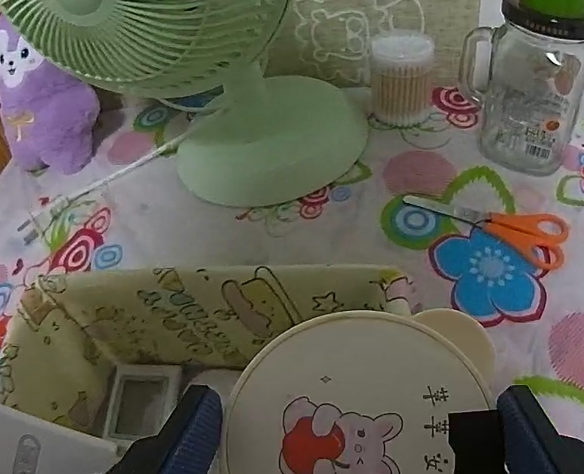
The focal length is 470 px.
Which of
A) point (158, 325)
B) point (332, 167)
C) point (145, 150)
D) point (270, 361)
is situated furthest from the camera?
point (145, 150)

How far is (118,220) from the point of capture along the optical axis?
0.393m

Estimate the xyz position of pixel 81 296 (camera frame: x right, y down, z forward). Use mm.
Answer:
(-112, 29, 227)

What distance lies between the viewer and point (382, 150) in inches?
15.38

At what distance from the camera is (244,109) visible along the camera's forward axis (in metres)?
0.380

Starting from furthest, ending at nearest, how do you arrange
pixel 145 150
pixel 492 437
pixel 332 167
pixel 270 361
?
1. pixel 145 150
2. pixel 332 167
3. pixel 270 361
4. pixel 492 437

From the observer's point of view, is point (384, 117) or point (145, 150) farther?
point (145, 150)

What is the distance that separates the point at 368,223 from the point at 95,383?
0.716ft

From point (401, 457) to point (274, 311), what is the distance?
0.118 metres

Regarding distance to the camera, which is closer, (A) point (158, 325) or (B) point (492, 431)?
(B) point (492, 431)

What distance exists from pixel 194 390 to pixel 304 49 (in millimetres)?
415

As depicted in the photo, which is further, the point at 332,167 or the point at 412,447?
the point at 332,167

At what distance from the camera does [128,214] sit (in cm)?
39.6

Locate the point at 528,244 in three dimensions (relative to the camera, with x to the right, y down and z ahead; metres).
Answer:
(0.168, 0.003, 0.301)

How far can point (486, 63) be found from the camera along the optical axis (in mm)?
324

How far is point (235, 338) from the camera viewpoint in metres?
0.235

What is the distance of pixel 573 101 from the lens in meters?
0.281

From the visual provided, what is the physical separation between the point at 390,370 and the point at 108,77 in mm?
246

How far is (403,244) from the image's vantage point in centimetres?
32.1

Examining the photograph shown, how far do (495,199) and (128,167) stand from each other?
1.103 feet

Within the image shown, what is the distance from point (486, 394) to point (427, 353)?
0.062 feet

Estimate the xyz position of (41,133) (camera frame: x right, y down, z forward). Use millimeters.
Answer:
(-259, -109, 421)

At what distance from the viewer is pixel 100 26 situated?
0.222 meters
